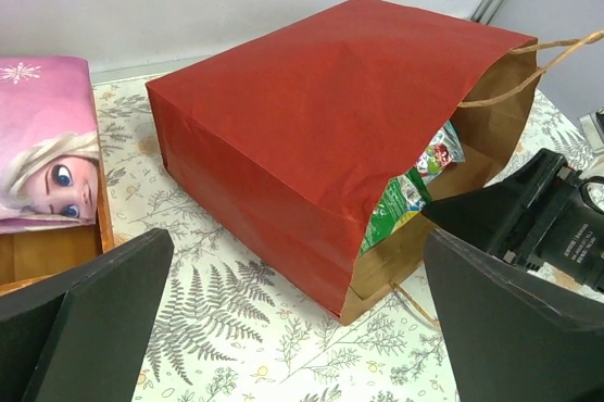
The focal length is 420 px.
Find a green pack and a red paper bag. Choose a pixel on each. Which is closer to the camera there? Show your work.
Green pack: pixel (404, 198), depth: about 43.8 cm
Red paper bag: pixel (286, 130), depth: about 34.9 cm
Compare the depths: 34.9 < 43.8
Closer to the camera: red paper bag
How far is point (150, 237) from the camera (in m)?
0.14
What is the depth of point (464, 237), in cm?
36.7
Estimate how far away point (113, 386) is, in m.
0.11
